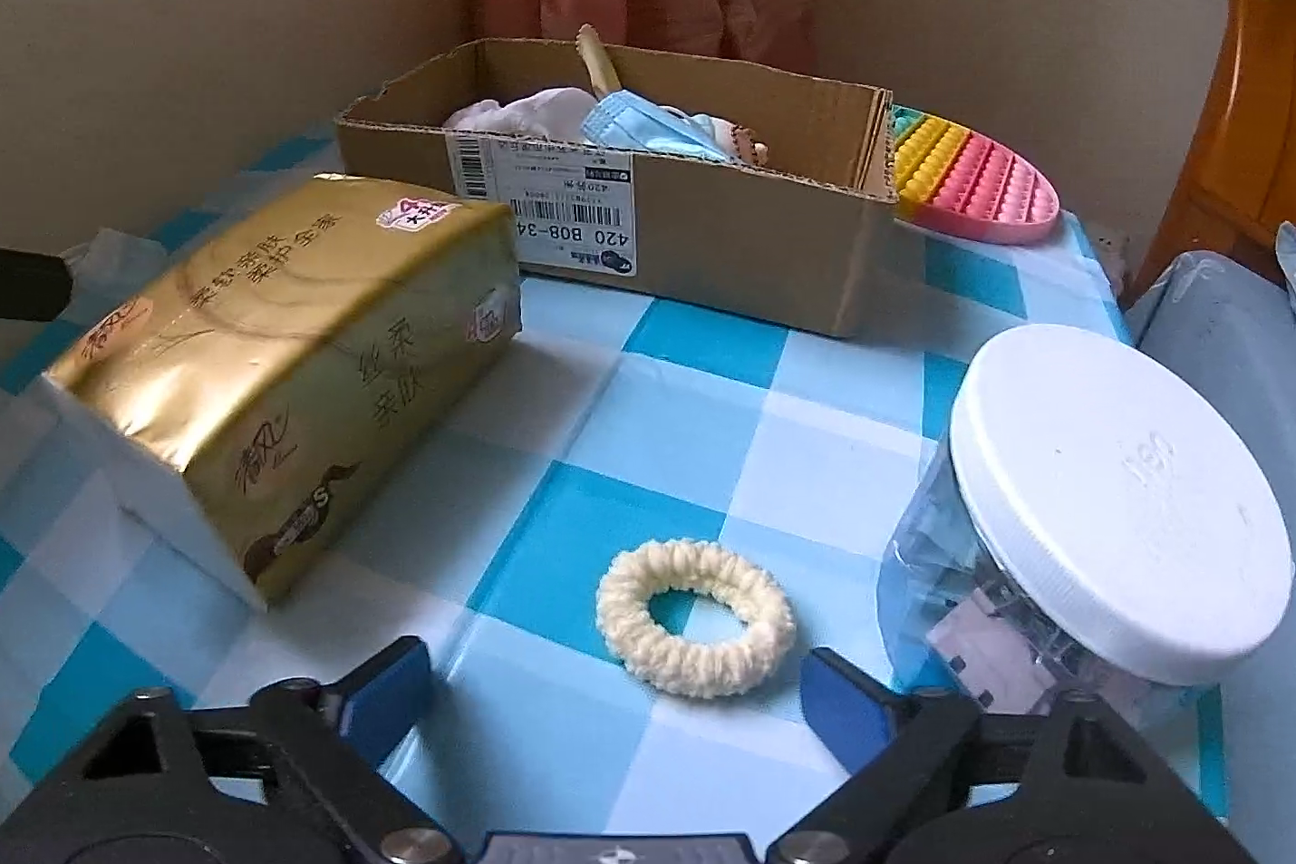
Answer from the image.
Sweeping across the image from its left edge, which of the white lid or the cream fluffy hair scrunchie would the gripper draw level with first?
the cream fluffy hair scrunchie

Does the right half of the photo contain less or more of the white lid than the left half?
more

